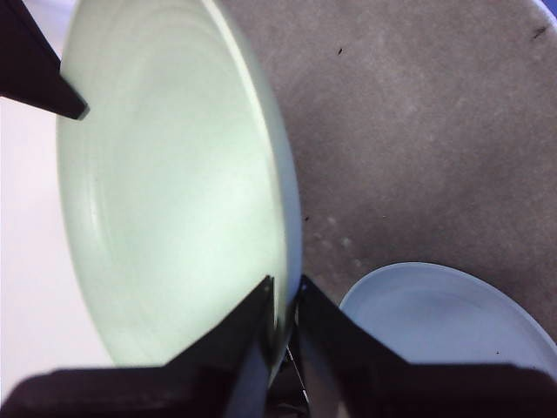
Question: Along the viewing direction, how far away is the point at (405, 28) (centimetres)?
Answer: 31.1 cm

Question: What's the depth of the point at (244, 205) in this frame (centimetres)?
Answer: 14.6 cm

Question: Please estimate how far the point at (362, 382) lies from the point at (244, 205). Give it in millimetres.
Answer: 92 mm

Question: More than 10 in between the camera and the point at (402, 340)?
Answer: yes

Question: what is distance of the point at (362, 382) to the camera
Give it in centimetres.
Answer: 6.3 cm

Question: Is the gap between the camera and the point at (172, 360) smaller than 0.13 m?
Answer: yes

